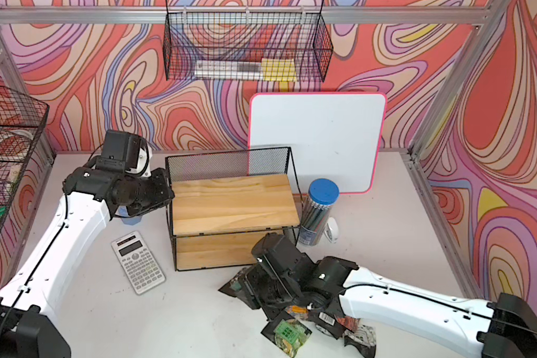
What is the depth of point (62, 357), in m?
0.470
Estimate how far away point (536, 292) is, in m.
0.795
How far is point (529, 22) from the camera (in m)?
0.816
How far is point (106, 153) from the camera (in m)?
0.627
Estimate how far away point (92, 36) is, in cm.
96.9
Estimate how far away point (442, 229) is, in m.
1.076
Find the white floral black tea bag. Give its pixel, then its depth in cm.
(365, 338), 84.9 cm
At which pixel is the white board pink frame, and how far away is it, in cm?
(337, 137), 99.2 cm
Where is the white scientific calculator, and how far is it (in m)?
(141, 270), 0.950 m
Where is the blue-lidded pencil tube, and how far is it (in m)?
(322, 193), 0.870 m
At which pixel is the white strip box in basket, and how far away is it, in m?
(209, 69), 0.829 m
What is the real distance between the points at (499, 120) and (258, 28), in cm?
60.8
